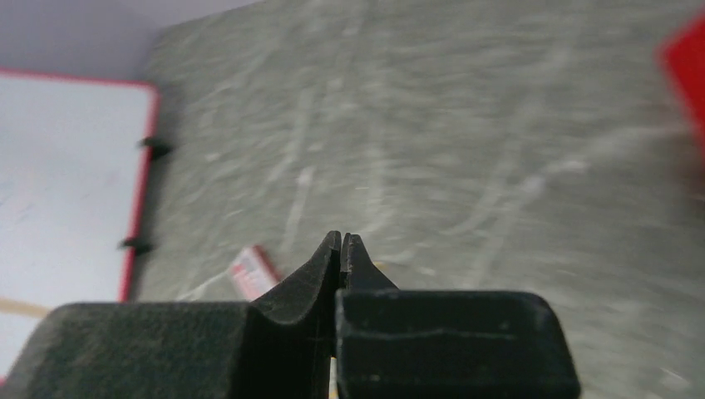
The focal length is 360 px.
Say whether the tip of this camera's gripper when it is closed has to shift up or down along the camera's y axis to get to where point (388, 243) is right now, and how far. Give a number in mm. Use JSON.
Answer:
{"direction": "down", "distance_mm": 23}

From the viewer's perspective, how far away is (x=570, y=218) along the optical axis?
0.872 feet

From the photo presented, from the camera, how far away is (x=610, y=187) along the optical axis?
259 mm

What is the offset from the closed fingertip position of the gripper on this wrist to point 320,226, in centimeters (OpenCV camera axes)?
(-3.4, 1.1, 22.7)

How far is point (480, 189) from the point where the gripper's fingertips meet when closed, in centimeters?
19.2

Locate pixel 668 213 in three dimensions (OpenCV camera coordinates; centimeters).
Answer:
(20.6, 1.0, 23.8)

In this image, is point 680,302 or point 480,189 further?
point 480,189

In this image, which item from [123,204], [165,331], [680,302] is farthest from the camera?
[123,204]

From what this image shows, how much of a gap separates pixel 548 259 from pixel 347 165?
0.21m

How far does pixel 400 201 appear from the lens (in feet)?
1.12

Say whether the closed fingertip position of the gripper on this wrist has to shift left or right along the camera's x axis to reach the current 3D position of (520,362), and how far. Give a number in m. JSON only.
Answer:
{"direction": "right", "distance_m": 0.019}

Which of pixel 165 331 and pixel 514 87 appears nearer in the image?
pixel 165 331

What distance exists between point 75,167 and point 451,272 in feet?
1.76

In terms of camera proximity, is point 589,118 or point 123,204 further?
point 123,204

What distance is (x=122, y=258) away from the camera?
19.26 inches

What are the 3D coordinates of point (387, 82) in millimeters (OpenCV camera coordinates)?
(31, -126, 394)

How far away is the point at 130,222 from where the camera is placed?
503mm

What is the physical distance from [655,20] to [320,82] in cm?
32.5

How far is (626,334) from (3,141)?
74.0 cm

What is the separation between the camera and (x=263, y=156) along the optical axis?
1.493 ft

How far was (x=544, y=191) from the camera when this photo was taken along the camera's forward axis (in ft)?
0.92

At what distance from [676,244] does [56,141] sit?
0.71 meters

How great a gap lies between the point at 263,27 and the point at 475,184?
42.1cm

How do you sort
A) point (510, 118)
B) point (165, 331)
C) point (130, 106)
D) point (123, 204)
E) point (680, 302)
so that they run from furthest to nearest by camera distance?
point (130, 106) > point (123, 204) > point (510, 118) > point (680, 302) > point (165, 331)

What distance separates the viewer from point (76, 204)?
0.50 m

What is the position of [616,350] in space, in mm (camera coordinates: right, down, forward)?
(165, 98, 229)

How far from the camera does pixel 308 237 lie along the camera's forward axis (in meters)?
0.38
